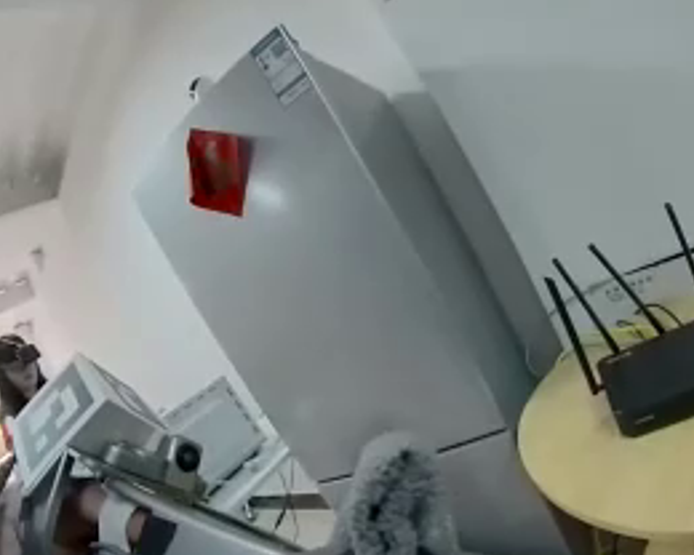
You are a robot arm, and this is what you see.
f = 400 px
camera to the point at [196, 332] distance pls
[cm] 209.6 centimeters
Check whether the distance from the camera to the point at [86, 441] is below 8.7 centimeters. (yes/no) no
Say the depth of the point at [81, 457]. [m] 0.168 meters
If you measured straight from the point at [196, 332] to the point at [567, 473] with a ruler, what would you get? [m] 1.994 meters
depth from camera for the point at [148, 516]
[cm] 15.0 centimeters
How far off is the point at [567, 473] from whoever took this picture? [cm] 42.8 centimeters
